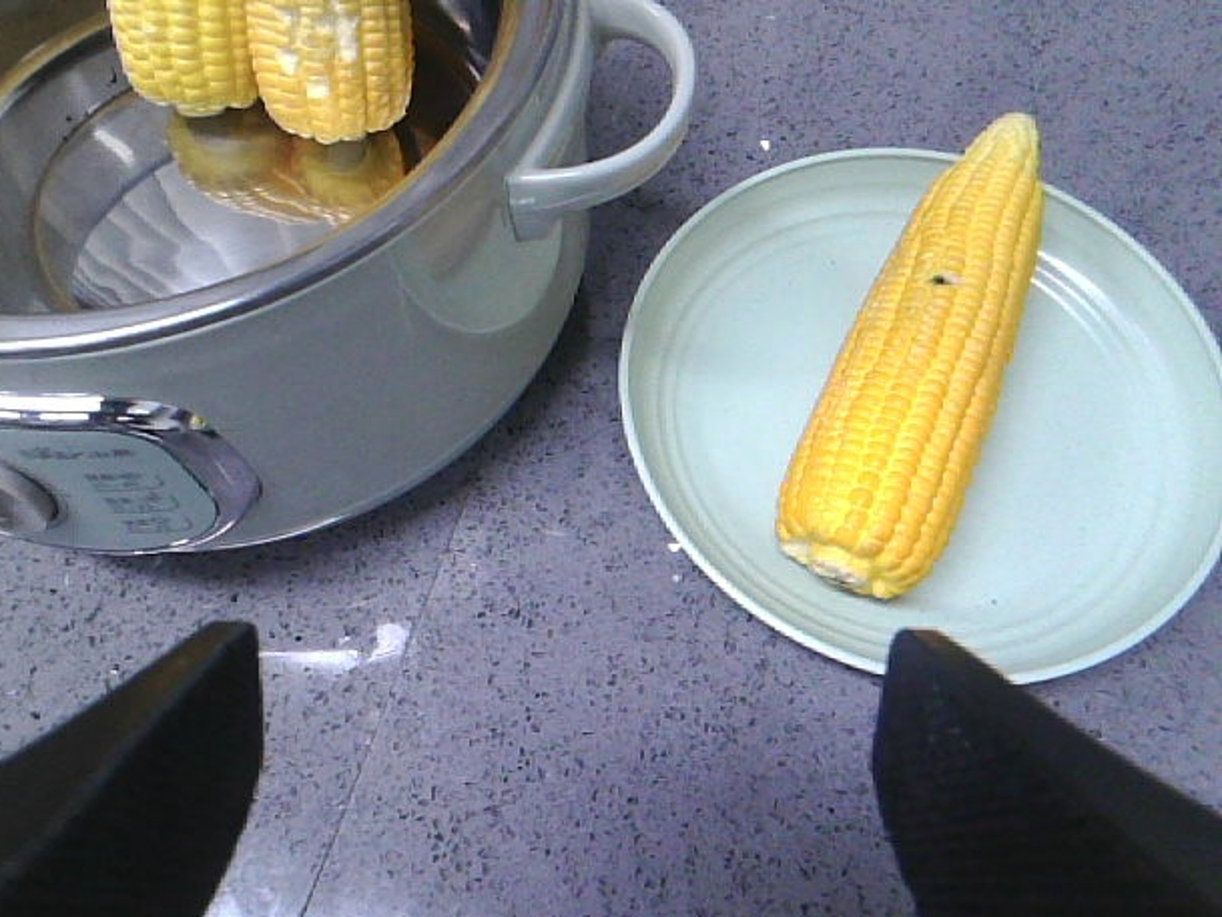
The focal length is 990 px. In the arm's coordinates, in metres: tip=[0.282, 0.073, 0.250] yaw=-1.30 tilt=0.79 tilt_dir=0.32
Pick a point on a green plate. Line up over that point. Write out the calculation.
Green plate: pixel (1086, 540)
Where the gripper would land: (593, 816)
Offset right in the image ~ 0.156 m
Offset up in the image ~ 0.086 m
Image right, in the arm's axes = (cos(yaw), sin(yaw)) = (cos(-1.30), sin(-1.30)) = (0.267, -0.964)
Image up, in the arm's axes = (-sin(yaw), cos(yaw)) = (0.964, 0.267)
Move = offset right * image right + offset up * image up = 0.156 * (0.267, -0.964) + 0.086 * (0.964, 0.267) = (0.125, -0.127) m
Target = tip + move = (0.282, 0.073) + (0.125, -0.127) = (0.407, -0.054) m
Length of the move = sqrt(0.125**2 + (-0.127)**2) = 0.178 m
Lined up already (within 0.02 m)? 0.178 >= 0.02, so no
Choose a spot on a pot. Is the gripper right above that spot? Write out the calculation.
Pot: pixel (225, 332)
Where the gripper would land: (593, 816)
Offset right in the image ~ -0.082 m
Offset up in the image ~ 0.091 m
Image right, in the arm's axes = (cos(yaw), sin(yaw)) = (cos(-1.30), sin(-1.30)) = (0.267, -0.964)
Image up, in the arm's axes = (-sin(yaw), cos(yaw)) = (0.964, 0.267)
Move = offset right * image right + offset up * image up = -0.082 * (0.267, -0.964) + 0.091 * (0.964, 0.267) = (0.066, 0.103) m
Target = tip + move = (0.282, 0.073) + (0.066, 0.103) = (0.348, 0.176) m
Length of the move = sqrt(0.066**2 + 0.103**2) = 0.122 m
Lined up (within 0.02 m)? 0.122 >= 0.02, so no
